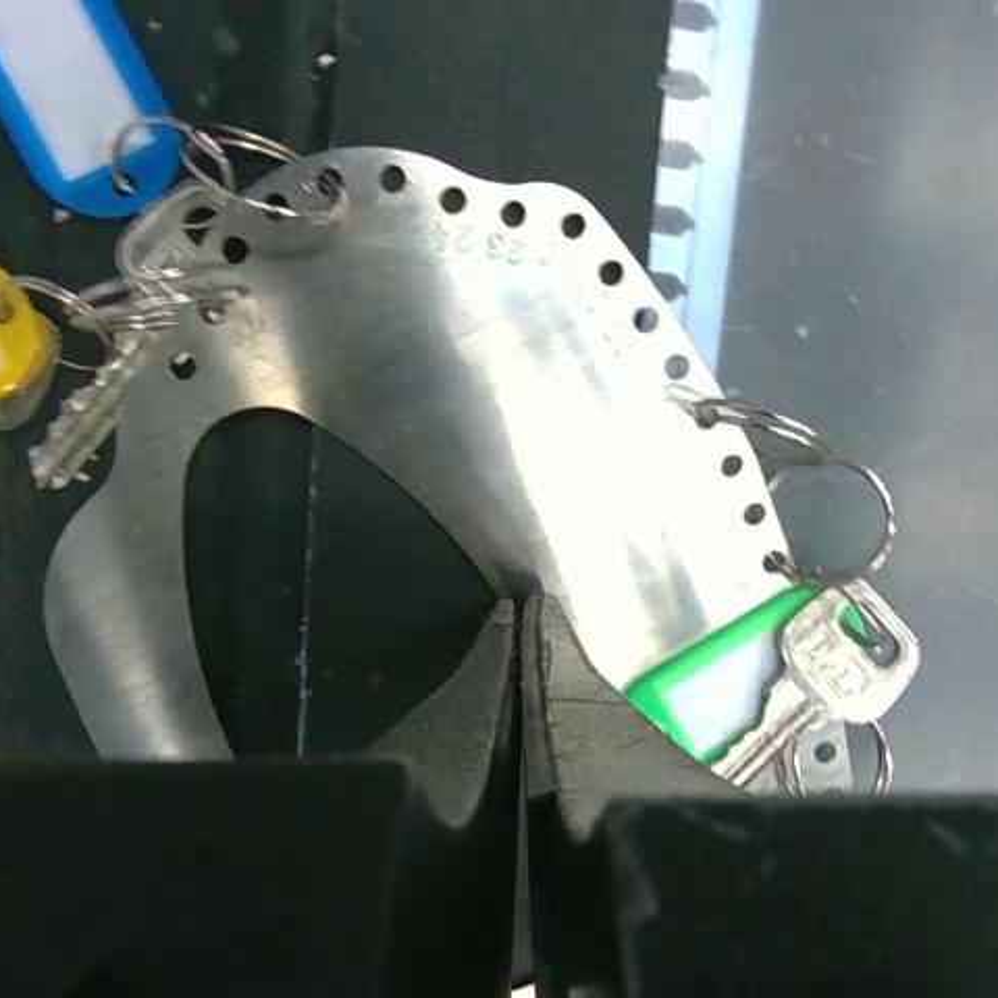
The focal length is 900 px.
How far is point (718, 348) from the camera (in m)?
0.155
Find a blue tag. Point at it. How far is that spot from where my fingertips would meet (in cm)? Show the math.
Where the fingertips would meet: at (525, 616), depth ≈ 14.9 cm
Blue tag: at (55, 57), depth ≈ 12.9 cm
Ahead = object depth − fingertip depth = 12.9 − 14.9 = -2.0 cm
Right of the fingertips ≈ -6.8 cm
Down from the fingertips ≈ -8.4 cm
Straight-line distance = √(ahead² + right² + down²) = √((-2.0)² + (-6.8)² + (-8.4)²) = 11.0 cm
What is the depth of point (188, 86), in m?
0.134
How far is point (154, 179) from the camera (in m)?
0.135
